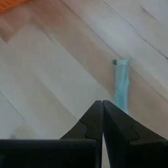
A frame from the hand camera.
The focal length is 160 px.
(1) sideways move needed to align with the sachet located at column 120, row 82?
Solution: 2.5 cm right.
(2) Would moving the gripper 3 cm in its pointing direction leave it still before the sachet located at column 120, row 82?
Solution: yes
